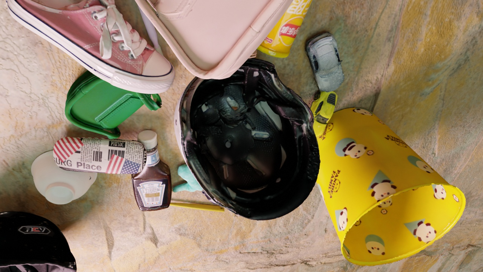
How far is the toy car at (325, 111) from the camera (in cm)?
70.3
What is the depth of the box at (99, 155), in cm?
63.2
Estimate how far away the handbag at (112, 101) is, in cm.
57.5
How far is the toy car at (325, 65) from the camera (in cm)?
63.8
